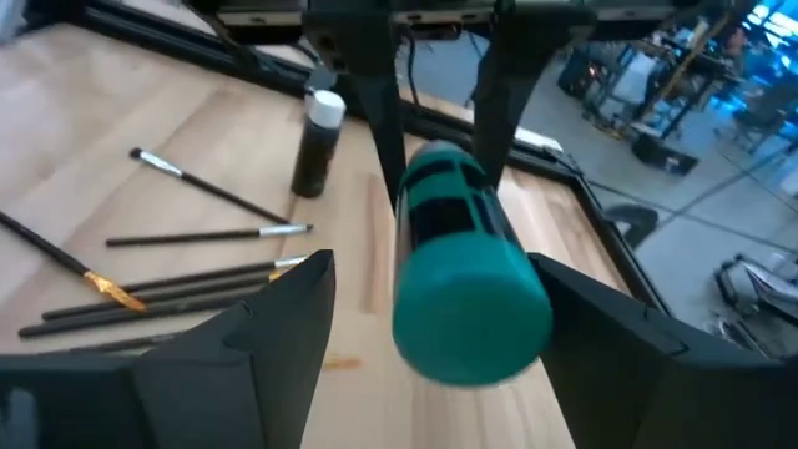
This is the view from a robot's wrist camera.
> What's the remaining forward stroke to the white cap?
25.7 cm
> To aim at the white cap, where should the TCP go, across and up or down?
Left by 6.8 cm, up by 3.1 cm
